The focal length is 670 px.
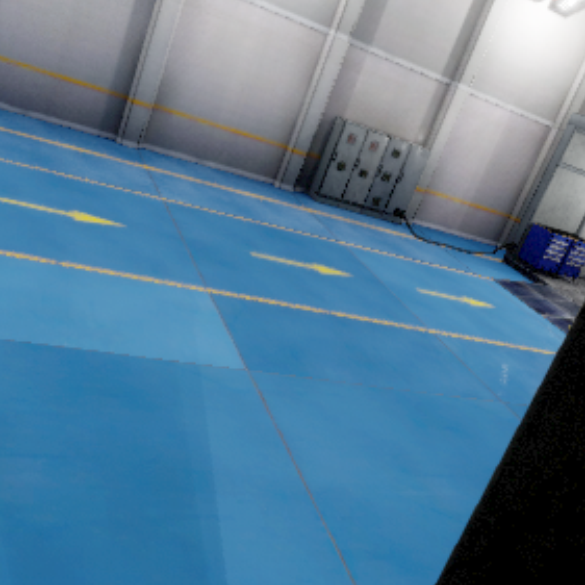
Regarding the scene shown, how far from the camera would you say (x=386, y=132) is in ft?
58.3

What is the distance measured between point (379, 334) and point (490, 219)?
11536 millimetres

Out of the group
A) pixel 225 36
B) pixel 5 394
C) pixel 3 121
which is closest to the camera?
pixel 5 394

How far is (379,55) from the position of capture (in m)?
16.7

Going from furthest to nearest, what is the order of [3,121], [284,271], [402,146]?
[402,146] → [3,121] → [284,271]

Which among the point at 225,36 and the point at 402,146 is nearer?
the point at 225,36

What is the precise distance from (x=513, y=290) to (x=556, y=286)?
222 cm

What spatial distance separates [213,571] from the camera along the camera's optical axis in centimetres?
489

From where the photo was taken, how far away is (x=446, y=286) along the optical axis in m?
14.2

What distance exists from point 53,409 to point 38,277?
2.59 meters

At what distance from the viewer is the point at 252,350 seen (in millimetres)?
8249

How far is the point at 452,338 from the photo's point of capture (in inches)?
444

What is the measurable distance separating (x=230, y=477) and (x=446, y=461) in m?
2.74

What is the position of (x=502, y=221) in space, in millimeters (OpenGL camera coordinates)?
(6683, 2275, -20521)

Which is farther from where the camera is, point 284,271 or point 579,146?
point 579,146

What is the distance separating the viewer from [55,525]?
15.7 ft

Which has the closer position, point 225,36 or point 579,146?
point 225,36

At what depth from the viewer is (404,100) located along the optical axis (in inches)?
691

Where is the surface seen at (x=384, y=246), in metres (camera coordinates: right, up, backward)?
(2.20, 1.11, -15.49)

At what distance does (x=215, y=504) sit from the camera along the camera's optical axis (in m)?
5.53

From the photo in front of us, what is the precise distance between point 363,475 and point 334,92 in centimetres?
1232

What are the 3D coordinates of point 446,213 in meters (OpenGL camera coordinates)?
(4.69, 2.42, -19.66)

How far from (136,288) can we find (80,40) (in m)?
8.26
